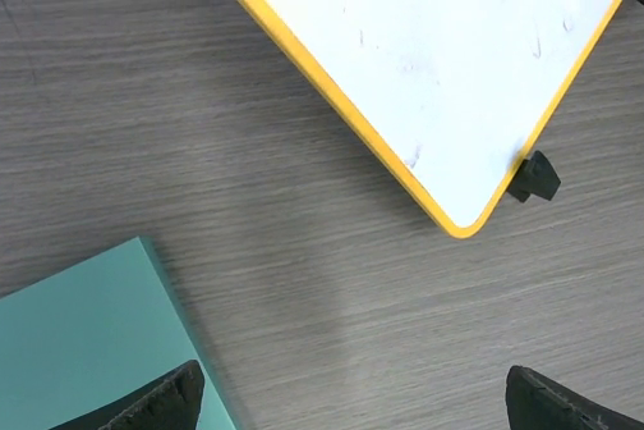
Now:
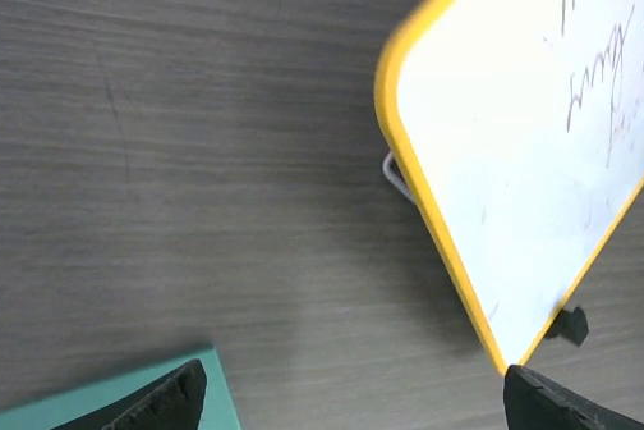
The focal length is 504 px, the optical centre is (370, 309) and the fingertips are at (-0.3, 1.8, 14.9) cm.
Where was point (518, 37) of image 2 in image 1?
out of view
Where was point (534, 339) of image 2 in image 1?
[493, 196]
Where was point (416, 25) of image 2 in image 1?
out of view
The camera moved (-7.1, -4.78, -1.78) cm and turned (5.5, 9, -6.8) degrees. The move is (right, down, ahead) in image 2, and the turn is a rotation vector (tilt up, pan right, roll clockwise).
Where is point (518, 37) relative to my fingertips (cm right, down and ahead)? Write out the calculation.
Match in image 1: out of view, so can't triangulate
Depth by eye ≈ 18.9 cm
Right of the camera = (x - centre x) * depth / focal length = (518 - 370) * 18.9 / 504 = 5.5 cm
Down from the camera = (y - centre y) * depth / focal length = (37 - 309) * 18.9 / 504 = -10.2 cm
Offset = (right, down, depth) - fingertips = (5.5, -10.2, 18.9) - (-0.3, 1.8, 14.9) = (5.8, -12.0, 4.0) cm
Between the fingers? no
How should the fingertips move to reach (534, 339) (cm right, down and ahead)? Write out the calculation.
Match in image 1: (493, 196)
Lens distortion: small
With the camera's turn undone = (493, 196) rotated by (-5.5, -9, 6.8) degrees = (420, 258)
Shift in x = 420 - 534 = -114 px
Pixels from centre = 420 - 370 = 50 px
Depth = (focal length * move right - pixels from centre * move ahead) / shift = (504 * (-7.1) - 50 * (-1.78)) / (-114) = (-3578.4 - (-89)) / (-114) = -3489.4 / (-114) = 30.6 cm
Right of the camera = (x - centre x) * depth / focal length = (534 - 370) * 30.6 / 504 = 10.0 cm
Down from the camera = (y - centre y) * depth / focal length = (339 - 309) * 30.6 / 504 = 1.8 cm
Offset = (right, down, depth) - fingertips = (10.0, 1.8, 30.6) - (-0.3, 1.8, 14.9) = (10.3, 0.0, 15.7) cm
Between the fingers? no
